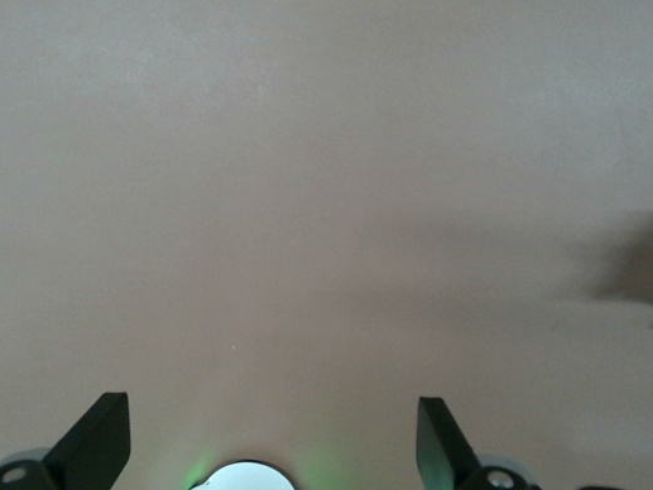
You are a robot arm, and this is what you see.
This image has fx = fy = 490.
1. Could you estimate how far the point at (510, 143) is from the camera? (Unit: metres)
0.592 m.
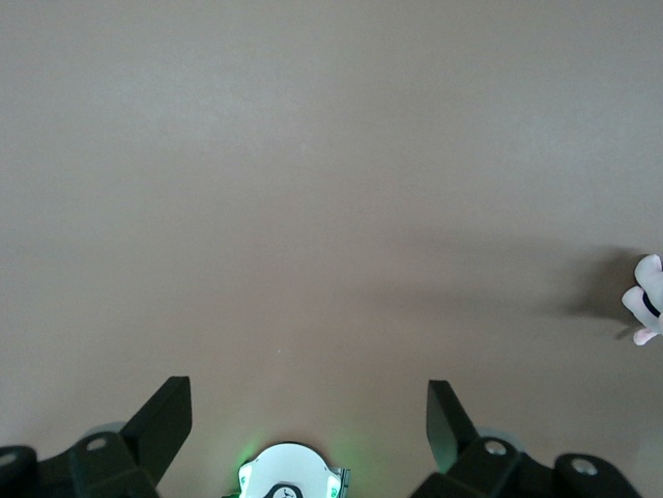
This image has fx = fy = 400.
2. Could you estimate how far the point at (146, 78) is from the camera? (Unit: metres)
0.578 m.
